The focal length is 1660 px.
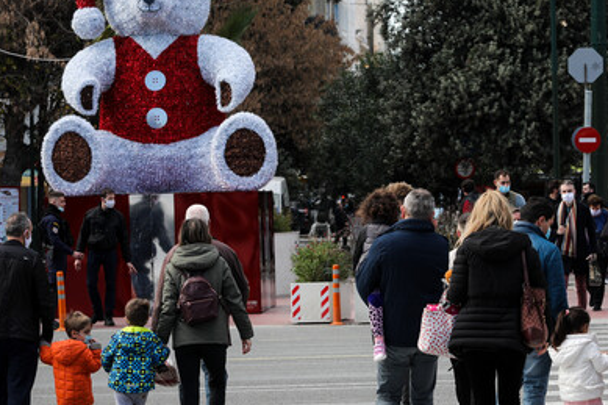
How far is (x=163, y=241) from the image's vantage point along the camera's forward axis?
23.7m

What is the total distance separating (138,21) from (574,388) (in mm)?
14175

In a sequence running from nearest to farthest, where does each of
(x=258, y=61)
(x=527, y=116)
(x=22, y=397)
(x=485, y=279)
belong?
(x=485, y=279)
(x=22, y=397)
(x=527, y=116)
(x=258, y=61)

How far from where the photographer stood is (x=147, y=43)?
23.6 m

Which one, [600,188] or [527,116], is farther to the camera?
[527,116]

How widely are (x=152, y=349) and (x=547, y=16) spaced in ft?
110

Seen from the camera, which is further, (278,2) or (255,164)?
(278,2)

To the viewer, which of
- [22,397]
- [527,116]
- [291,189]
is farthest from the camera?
[291,189]

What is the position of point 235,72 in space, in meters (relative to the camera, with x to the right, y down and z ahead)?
(-0.96, -1.82, 23.28)

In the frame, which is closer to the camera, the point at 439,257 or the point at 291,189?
the point at 439,257

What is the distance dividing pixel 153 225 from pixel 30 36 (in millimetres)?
14724

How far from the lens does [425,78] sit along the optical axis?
43282mm

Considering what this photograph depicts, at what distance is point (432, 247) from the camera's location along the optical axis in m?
9.93

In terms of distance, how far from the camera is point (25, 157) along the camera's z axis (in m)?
44.3

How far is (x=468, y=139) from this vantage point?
43.4m

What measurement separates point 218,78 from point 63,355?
1248 centimetres

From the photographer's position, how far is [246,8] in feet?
106

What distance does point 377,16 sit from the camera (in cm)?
4400

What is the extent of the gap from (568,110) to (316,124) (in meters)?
13.6

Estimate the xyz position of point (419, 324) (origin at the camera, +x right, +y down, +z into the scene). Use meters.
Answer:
(0.69, 0.73, 9.86)

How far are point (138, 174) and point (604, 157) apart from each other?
23.8 feet

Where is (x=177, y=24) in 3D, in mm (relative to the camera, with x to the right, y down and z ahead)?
(-1789, -2519, 23515)

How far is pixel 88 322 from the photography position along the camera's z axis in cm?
1134
